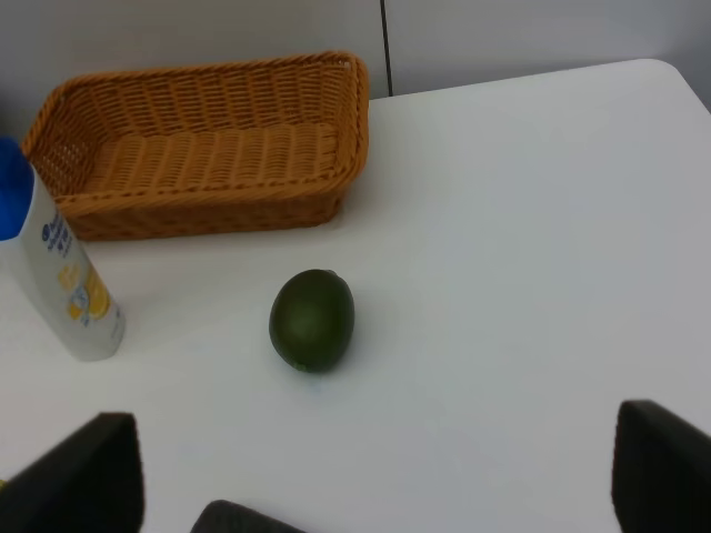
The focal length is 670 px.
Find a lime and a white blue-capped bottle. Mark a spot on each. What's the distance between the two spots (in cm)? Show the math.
Lime: pixel (313, 320), depth ≈ 43.0 cm
White blue-capped bottle: pixel (61, 278), depth ≈ 42.2 cm
Offset across the image ≈ 15.7 cm
Depth offset = 43.0 − 42.2 = 0.8 cm
Total distance = √(offset across the image² + depth offset²) = √(15.7² + 0.8²) = 15.7 cm
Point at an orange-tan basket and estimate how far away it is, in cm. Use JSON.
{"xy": [210, 146], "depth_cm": 63.8}
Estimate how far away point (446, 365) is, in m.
0.45
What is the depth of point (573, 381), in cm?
43.5
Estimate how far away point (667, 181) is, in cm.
54.4
